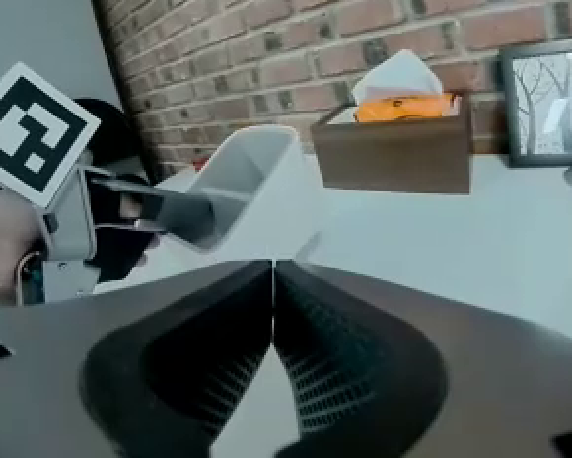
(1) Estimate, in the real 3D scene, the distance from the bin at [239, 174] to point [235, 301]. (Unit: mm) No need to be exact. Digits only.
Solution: 210
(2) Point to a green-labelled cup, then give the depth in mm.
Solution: Not in the image
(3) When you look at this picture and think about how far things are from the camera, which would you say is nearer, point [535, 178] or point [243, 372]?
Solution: point [243, 372]
